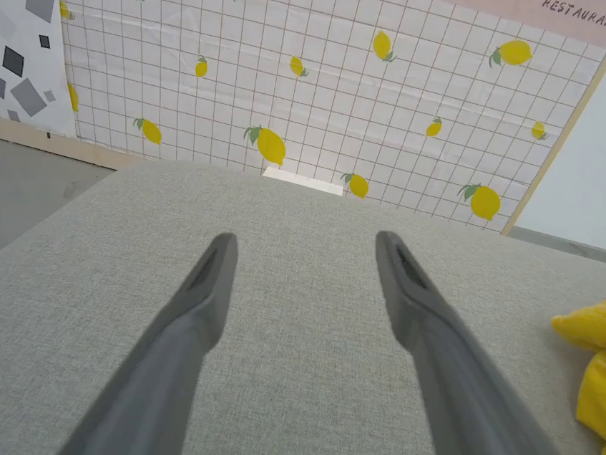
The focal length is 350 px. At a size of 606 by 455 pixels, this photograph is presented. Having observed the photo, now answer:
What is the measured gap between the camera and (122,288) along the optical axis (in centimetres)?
24.3

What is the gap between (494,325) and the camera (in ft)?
0.924

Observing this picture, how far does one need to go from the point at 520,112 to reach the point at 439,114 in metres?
0.183

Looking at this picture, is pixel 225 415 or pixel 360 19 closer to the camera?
pixel 225 415

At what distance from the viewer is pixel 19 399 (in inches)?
6.74

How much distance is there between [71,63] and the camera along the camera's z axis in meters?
0.864

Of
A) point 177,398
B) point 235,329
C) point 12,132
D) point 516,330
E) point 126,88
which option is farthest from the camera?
point 12,132

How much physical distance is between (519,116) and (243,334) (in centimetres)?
86.9

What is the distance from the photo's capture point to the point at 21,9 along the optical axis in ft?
2.627

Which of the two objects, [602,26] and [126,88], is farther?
[126,88]

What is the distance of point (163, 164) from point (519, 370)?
41.6 centimetres

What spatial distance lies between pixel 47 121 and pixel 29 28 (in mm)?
245

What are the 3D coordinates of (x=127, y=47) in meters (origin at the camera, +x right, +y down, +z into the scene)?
(-0.433, -0.445, 0.828)

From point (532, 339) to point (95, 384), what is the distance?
0.307 meters

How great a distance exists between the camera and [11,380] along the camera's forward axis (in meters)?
0.178

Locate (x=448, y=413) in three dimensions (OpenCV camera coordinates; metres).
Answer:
(0.026, 0.033, 0.062)

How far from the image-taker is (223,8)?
0.763 meters

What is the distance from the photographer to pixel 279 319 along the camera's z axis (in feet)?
0.797

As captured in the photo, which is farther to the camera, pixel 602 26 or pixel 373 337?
pixel 602 26

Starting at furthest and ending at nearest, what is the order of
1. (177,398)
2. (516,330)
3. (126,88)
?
1. (126,88)
2. (516,330)
3. (177,398)

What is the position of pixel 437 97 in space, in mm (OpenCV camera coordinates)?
(315, -305, 816)

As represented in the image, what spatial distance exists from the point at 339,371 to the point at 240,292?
3.51 inches

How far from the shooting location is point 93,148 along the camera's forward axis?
99.1cm
